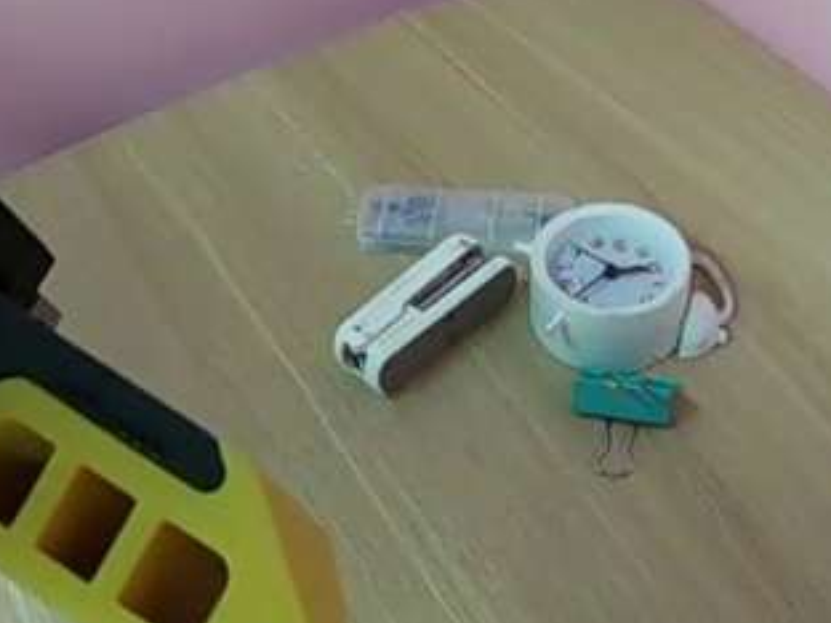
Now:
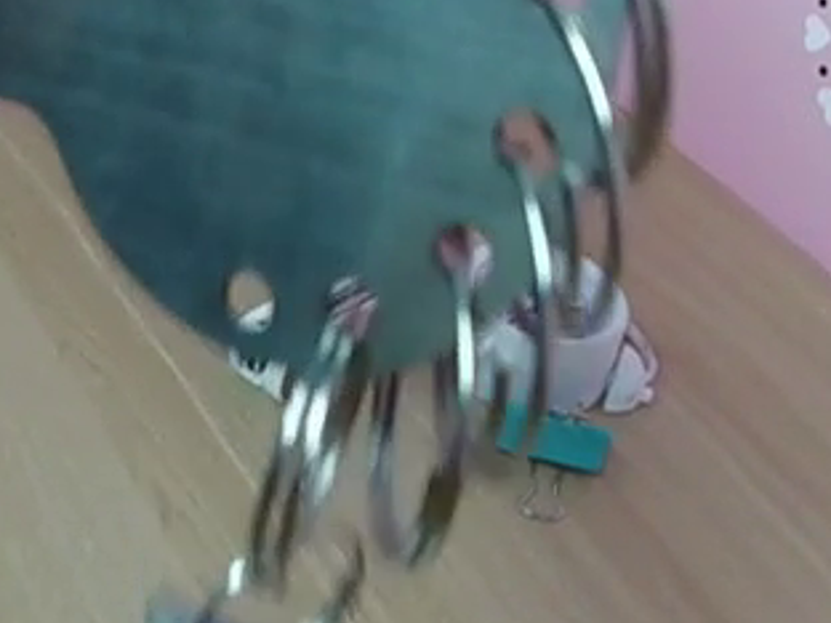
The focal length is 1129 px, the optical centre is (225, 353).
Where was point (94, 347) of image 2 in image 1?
[226, 362]
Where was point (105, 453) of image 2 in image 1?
hidden
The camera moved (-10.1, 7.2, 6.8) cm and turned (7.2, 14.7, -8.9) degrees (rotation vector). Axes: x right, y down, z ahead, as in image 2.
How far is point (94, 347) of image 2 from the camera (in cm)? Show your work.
Same point in image 1: (226, 362)
Lens distortion: small
Corrected for the turn = (226, 362) rotated by (-7.2, -14.7, 8.9) degrees = (-84, 485)
Shift in x = -84 - 94 = -178 px
Pixels from centre = -84 - 225 = -309 px
Depth = (focal length * move right - pixels from centre * move ahead) / shift = (1129 * (-10.1) - (-309) * 6.8) / (-178) = (-11402.9 - (-2101.2)) / (-178) = -9301.7 / (-178) = 52.3 cm
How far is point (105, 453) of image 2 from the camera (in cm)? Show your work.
Same point in image 1: hidden, so can't triangulate
Depth by eye ~ 47.4 cm
